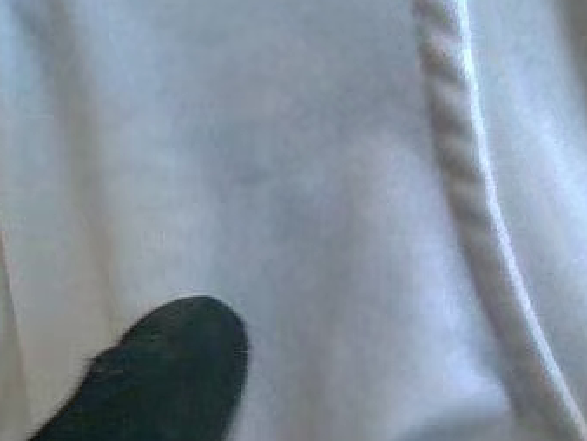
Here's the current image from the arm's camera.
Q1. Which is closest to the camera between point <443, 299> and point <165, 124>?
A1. Point <443, 299>.

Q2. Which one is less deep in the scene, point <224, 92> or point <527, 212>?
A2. Point <527, 212>.

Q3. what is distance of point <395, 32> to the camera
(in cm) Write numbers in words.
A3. Ten centimetres.

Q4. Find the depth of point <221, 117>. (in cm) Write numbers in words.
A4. Twelve centimetres.

